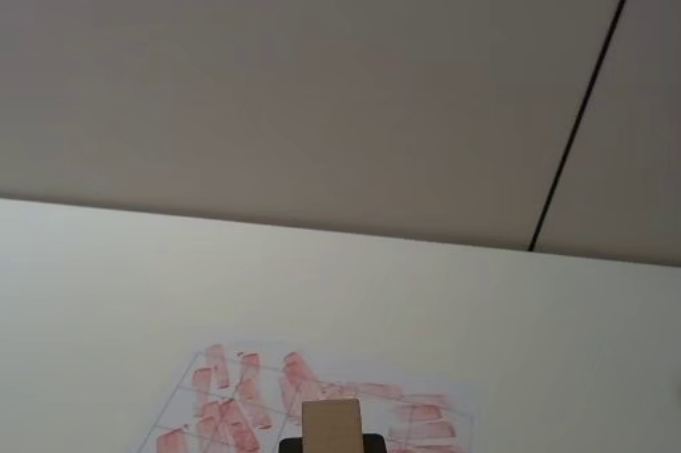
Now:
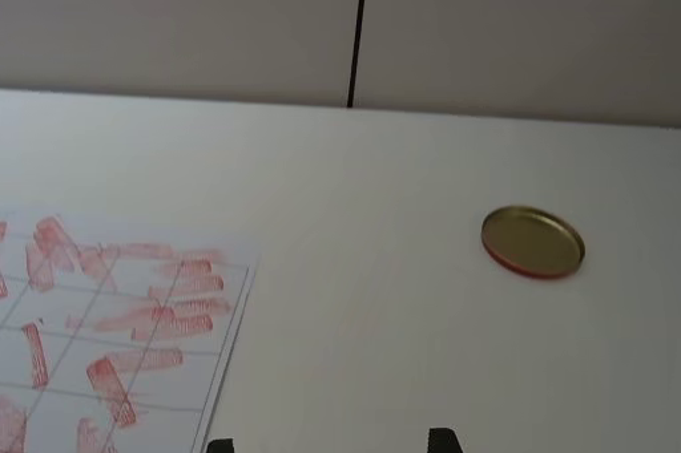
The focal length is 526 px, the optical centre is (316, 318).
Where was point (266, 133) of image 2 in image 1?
[464, 274]
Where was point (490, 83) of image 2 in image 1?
[673, 234]
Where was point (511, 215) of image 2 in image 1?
out of view
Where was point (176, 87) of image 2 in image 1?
[377, 224]
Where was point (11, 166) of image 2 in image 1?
[252, 298]
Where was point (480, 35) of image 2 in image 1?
[671, 196]
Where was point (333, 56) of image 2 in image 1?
[525, 207]
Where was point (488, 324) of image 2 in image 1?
out of view
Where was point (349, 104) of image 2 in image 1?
[531, 245]
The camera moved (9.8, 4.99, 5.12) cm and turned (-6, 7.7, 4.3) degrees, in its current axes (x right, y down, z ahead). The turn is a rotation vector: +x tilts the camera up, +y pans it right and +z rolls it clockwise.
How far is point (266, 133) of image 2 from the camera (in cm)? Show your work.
Match in image 1: (464, 274)
Lens distortion: small
Without the rotation = (464, 274) rotated by (6, -7.7, -4.3) degrees = (386, 212)
Disparity in x = 386 − 266 = 120 px
Pixels from centre = 386 − 316 = 70 px
Depth = (focal length × move right − pixels from centre × move ahead) ÷ disparity = (526 × 9.8 − 70 × 5.12) ÷ 120 = (5154.8 − 358.4) ÷ 120 = 4796.4 ÷ 120 = 40.0 cm
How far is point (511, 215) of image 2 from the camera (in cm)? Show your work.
Match in image 1: out of view, so can't triangulate
Estimated depth ≈ 34.7 cm
